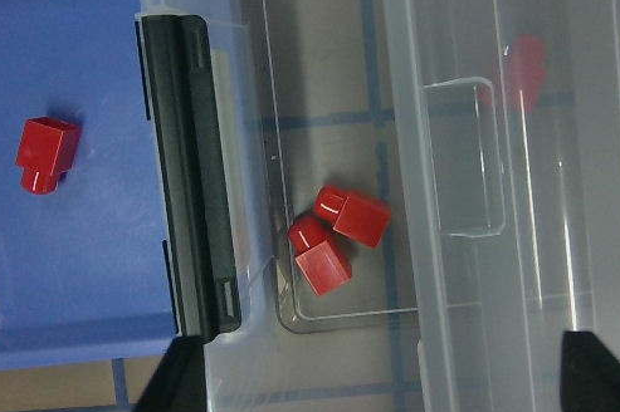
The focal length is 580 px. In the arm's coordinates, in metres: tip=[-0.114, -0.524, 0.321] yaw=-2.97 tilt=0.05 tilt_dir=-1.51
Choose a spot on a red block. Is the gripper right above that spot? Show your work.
Red block: pixel (360, 216)
Spot straight below the gripper: (351, 187)
Offset right in the picture: about 0.006 m
Offset up in the picture: about -0.019 m
Picture right, in the arm's axes = (cos(yaw), sin(yaw)) = (cos(-2.97), sin(-2.97)) = (-0.985, -0.171)
Picture up, in the arm's axes = (-sin(yaw), cos(yaw)) = (0.171, -0.985)
Move = offset right * picture right + offset up * picture up = 0.006 * (-0.985, -0.171) + (-0.019) * (0.171, -0.985) = (-0.009, 0.018) m
Goal = tip + move = (-0.114, -0.524) + (-0.009, 0.018) = (-0.123, -0.506) m
Distance to move = sqrt((-0.009)^2 + 0.018^2) = 0.02012 m
Lined up (within 0.02 m)? 0.02012 >= 0.02, so no
